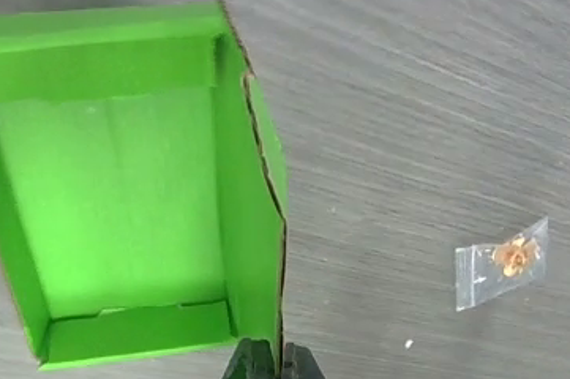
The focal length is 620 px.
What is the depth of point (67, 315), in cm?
27.6
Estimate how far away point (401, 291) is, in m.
0.341
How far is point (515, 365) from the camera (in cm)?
39.0
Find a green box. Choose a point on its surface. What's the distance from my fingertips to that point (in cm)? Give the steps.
Where the fingertips would meet: pixel (276, 359), depth ≈ 14.9 cm
Green box: pixel (122, 152), depth ≈ 24.7 cm
Forward = object depth − fingertip depth = 24.7 − 14.9 = 9.8 cm
Right of the fingertips ≈ -6.4 cm
Down from the fingertips ≈ -7.0 cm
Straight-line distance = √(forward² + right² + down²) = √(9.8² + (-6.4)² + (-7.0)²) = 13.6 cm
